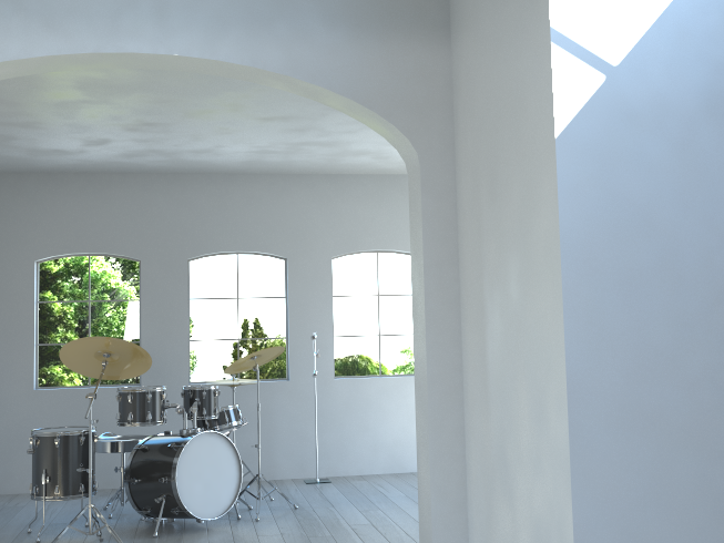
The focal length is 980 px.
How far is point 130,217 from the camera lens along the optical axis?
9.35m

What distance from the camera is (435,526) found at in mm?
4414

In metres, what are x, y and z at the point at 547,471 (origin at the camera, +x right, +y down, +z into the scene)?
(0.64, 0.69, 3.43)

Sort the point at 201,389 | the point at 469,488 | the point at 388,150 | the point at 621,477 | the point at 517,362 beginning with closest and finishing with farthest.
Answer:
the point at 621,477 < the point at 517,362 < the point at 469,488 < the point at 201,389 < the point at 388,150

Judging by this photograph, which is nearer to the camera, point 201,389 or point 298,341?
point 201,389

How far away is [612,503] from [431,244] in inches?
64.0

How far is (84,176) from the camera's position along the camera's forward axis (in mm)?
9301

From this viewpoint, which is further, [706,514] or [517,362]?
[517,362]

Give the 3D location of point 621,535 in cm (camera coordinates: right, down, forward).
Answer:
(85, 86, 323)

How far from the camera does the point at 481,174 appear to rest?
414 cm

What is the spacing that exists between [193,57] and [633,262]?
7.19 ft

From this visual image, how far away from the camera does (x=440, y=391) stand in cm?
446

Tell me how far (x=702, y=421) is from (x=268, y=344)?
6.61 m

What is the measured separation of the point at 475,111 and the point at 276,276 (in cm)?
564

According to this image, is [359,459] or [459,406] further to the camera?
[359,459]

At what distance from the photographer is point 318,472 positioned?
9486 millimetres

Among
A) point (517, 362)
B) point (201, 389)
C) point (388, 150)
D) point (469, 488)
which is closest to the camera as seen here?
point (517, 362)

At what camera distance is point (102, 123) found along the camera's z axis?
722 cm

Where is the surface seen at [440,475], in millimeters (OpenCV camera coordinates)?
(354, 916, 4436)

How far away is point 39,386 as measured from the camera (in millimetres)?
9211

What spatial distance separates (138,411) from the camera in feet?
22.9

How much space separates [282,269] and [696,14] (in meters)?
6.61

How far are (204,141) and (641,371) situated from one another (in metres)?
5.34
